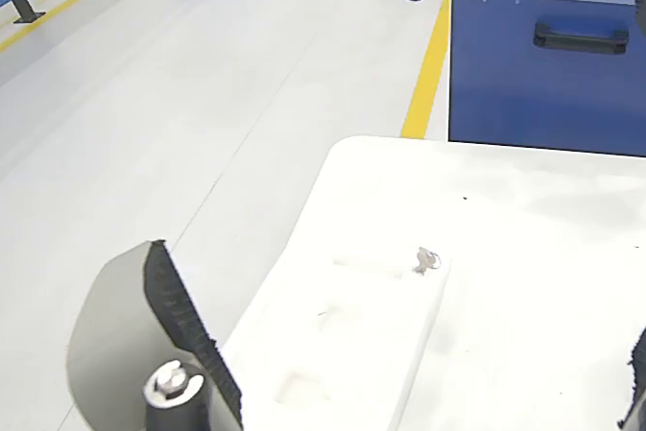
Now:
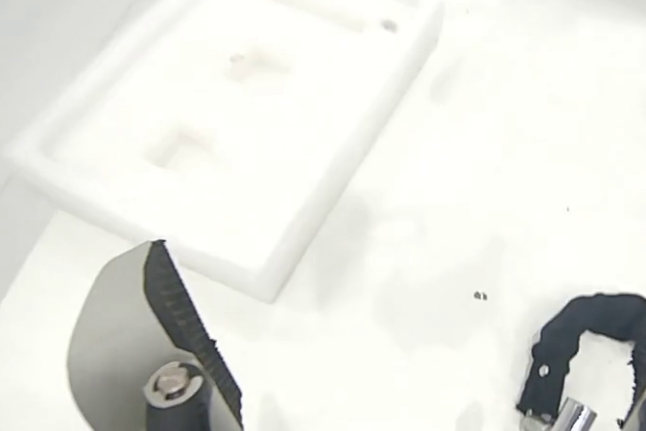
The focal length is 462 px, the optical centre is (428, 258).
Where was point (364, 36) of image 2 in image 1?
[406, 282]
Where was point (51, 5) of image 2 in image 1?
[135, 210]
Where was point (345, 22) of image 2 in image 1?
[392, 272]
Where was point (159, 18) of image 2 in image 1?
[270, 285]
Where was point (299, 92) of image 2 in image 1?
[367, 331]
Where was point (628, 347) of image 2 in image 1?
out of view
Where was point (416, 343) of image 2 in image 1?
out of view
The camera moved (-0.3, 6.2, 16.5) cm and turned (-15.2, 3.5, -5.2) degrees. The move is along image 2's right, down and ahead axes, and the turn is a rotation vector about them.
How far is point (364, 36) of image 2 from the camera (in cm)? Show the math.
Same point in image 1: (406, 282)
Lens distortion: small
Corrected for the turn = (406, 282) rotated by (15.2, -3.5, 5.2) degrees = (380, 154)
Disparity in y = 154 - 36 = 118 px
Pixels from centre = 154 - 258 = -104 px
Depth = (focal length * move down - pixels from centre * move ahead) / disparity = (462 * 6.2 - (-104) * 16.5) / 118 = (2864.4 - (-1716)) / 118 = 4580.4 / 118 = 38.8 cm
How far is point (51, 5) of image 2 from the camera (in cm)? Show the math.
Same point in image 1: (135, 210)
Lens distortion: too large to triangulate
Depth by eye ~ 123.2 cm
